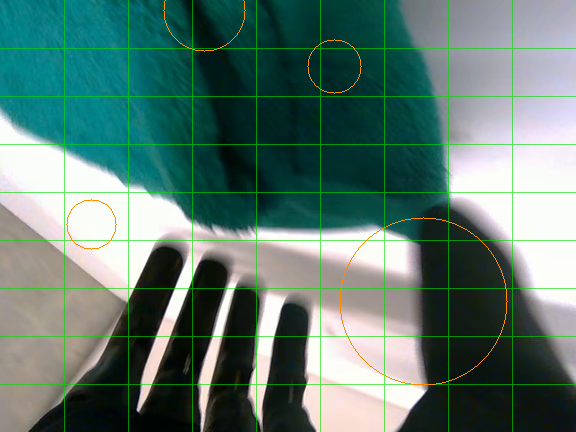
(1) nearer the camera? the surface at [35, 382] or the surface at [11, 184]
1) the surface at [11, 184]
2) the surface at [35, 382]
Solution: 1
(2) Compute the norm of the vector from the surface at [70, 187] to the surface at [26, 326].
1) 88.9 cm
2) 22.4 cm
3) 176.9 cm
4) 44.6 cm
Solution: 4
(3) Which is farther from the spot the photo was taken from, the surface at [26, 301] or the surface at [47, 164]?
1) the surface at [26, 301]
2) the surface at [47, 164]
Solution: 1
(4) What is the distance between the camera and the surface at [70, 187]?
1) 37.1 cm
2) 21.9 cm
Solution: 1
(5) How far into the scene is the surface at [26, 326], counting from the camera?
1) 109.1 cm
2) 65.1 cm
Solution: 2
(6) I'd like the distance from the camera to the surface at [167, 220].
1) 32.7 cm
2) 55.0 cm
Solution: 1
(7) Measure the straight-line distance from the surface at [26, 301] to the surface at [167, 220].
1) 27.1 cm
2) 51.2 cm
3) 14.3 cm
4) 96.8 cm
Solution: 2
